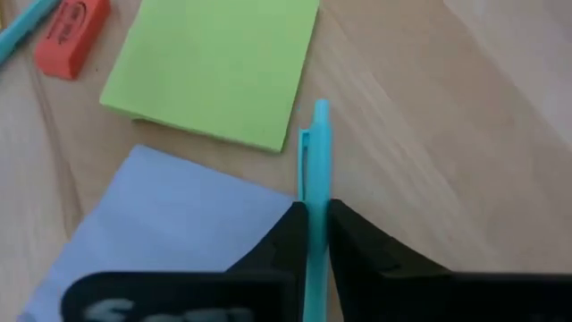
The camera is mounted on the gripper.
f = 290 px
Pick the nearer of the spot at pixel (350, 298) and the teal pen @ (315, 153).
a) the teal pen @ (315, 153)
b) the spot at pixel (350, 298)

b

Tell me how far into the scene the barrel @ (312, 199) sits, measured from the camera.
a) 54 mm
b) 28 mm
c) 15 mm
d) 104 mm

d

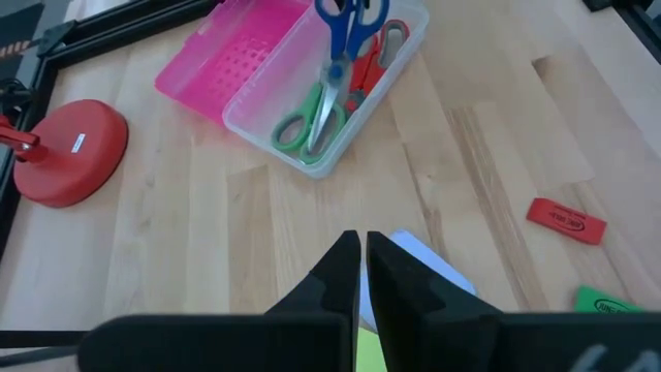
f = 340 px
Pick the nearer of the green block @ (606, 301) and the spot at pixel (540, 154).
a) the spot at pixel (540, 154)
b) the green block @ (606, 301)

b

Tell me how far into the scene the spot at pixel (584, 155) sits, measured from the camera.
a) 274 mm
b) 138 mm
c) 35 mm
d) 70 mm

a

